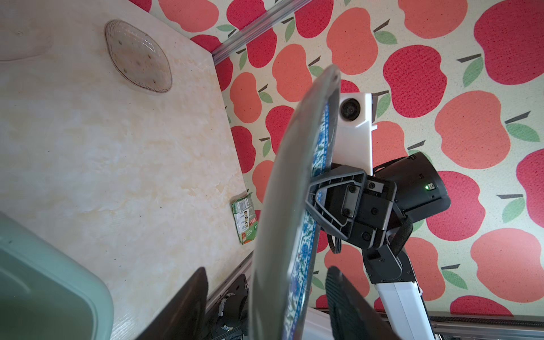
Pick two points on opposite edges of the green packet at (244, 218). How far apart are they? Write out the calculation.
Actual size ≈ 14.3 cm
Edge pixels: (240, 198), (250, 241)
Size in pixels = √((250 − 240)² + (241 − 198)²) = 44 px
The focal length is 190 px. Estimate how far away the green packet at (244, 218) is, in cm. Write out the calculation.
Depth = focal length × actual size / size in pixels = 190 × 14.3 / 44 = 61.8 cm
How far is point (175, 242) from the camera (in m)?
0.42
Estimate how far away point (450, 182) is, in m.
0.52
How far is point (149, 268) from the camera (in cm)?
36.5
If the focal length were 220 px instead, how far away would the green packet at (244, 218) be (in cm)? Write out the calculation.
Depth = focal length × actual size / size in pixels = 220 × 14.3 / 44 = 71.5 cm
